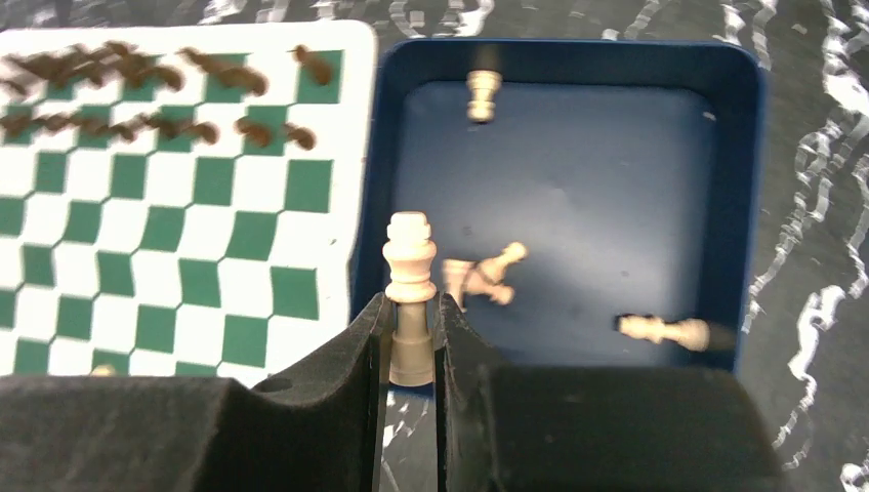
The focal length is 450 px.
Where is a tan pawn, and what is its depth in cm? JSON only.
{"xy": [408, 250], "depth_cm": 13.4}
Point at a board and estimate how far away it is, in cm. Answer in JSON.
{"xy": [179, 238], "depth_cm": 31.7}
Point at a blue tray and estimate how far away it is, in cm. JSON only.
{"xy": [608, 171], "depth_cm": 25.8}
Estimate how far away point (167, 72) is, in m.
0.312
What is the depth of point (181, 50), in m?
0.321
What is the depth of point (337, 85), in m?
0.296
